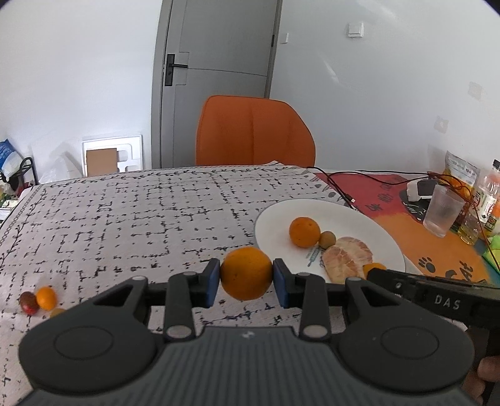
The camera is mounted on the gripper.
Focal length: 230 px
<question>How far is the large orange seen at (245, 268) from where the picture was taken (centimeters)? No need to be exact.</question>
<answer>13cm.</answer>
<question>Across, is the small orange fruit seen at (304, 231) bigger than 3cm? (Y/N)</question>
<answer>Y.</answer>
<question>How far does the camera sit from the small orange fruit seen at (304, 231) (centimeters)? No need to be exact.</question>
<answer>30cm.</answer>
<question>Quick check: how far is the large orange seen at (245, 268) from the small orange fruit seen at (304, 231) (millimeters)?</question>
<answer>179mm.</answer>
